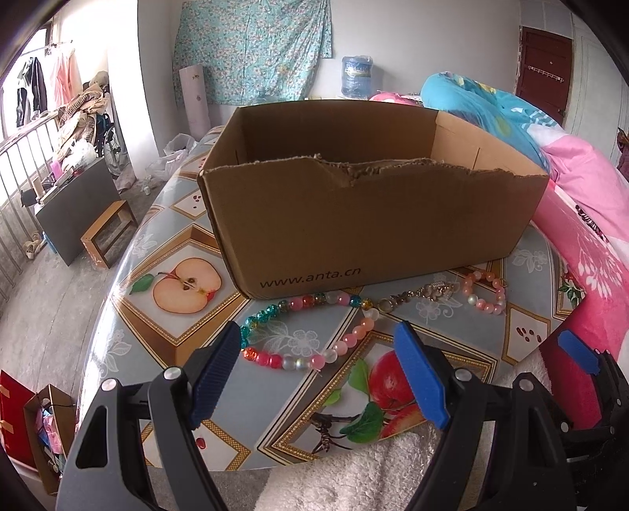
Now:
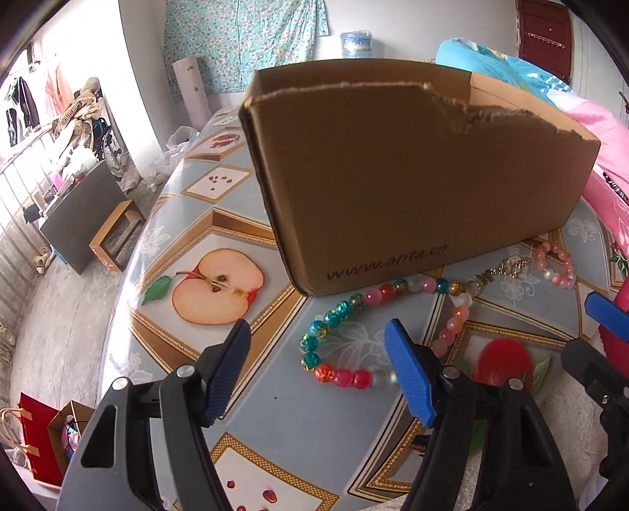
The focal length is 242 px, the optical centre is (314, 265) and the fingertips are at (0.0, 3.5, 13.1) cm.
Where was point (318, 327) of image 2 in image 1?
[251, 321]
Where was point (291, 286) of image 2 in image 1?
[238, 291]
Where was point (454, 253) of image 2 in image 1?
[372, 275]
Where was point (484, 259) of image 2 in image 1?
[406, 282]
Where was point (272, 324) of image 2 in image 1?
[221, 316]
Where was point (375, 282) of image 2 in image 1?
[301, 293]
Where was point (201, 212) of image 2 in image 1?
[183, 226]
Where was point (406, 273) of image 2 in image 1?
[329, 288]
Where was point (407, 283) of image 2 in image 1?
[325, 296]
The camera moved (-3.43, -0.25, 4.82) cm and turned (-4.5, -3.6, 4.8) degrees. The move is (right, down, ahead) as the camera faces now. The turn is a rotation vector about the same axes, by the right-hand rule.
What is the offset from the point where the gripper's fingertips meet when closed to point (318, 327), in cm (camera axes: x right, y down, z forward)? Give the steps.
Match in image 1: (251, 321)
Lens distortion: too large to triangulate
Depth by eye ~ 12.6 cm
Right of the camera = (x - centre x) * depth / focal length = (318 - 314) * 12.6 / 242 = 0.2 cm
Down from the camera = (y - centre y) * depth / focal length = (327 - 265) * 12.6 / 242 = 3.2 cm
From the fingertips = (right, down, depth) - fingertips = (0.2, 3.2, 12.6) - (0.0, 3.5, 13.1) = (0.2, -0.3, -0.5) cm
Between the fingers? yes
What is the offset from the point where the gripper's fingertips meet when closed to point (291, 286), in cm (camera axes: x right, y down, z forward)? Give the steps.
Match in image 1: (238, 291)
Lens distortion: too large to triangulate
Depth by eye ~ 15.3 cm
Right of the camera = (x - centre x) * depth / focal length = (291 - 314) * 15.3 / 242 = -1.5 cm
Down from the camera = (y - centre y) * depth / focal length = (286 - 265) * 15.3 / 242 = 1.3 cm
From the fingertips = (right, down, depth) - fingertips = (-1.5, 1.3, 15.3) - (0.0, 3.5, 13.1) = (-1.5, -2.2, 2.2) cm
Between the fingers? no
